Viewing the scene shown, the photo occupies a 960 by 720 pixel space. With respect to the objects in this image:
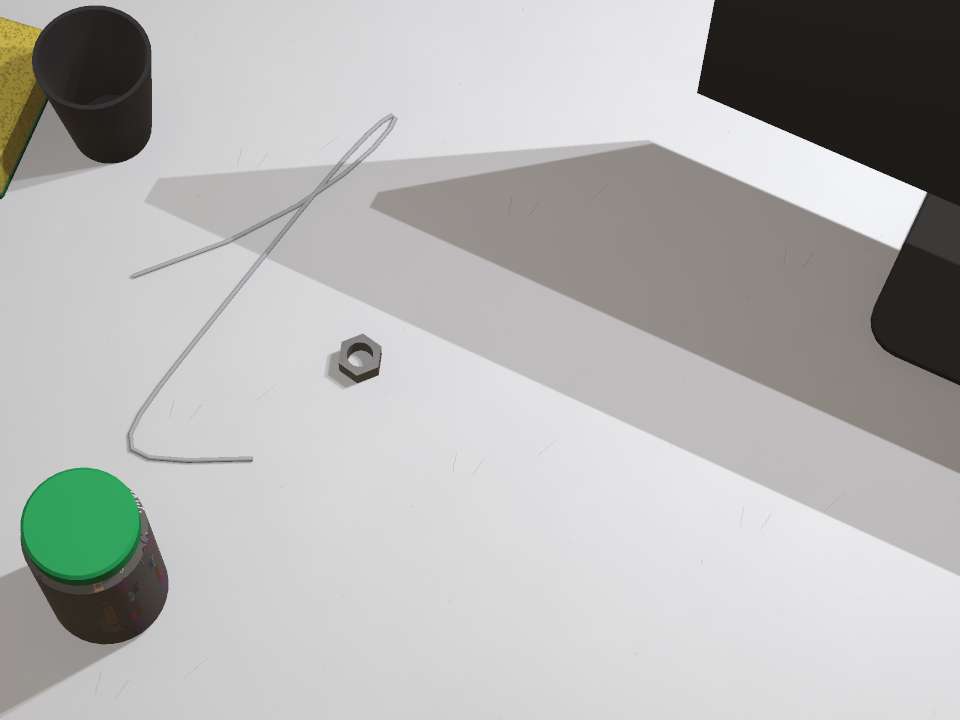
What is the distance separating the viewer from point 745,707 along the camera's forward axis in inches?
56.77

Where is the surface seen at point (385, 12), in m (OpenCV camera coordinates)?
(-0.065, -0.240, 1.629)

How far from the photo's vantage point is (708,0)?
1.634m

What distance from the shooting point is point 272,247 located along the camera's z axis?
61.26 inches

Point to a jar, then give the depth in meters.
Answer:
(94,555), 1.340 meters

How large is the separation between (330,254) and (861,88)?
36.6 centimetres

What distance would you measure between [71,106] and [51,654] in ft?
1.125

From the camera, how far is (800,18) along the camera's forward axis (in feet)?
4.569

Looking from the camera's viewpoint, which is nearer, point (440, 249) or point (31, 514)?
point (31, 514)

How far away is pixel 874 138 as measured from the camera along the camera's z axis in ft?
4.825

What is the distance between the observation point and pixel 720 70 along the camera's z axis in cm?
148.6

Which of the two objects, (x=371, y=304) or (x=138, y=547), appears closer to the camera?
(x=138, y=547)

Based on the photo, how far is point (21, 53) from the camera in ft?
5.145

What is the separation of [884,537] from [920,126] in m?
0.259

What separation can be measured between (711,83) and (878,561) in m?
0.320

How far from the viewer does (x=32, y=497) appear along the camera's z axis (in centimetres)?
135.3

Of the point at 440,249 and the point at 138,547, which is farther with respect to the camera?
the point at 440,249

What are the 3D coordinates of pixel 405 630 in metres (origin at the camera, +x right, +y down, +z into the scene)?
(-0.046, 0.167, 1.459)
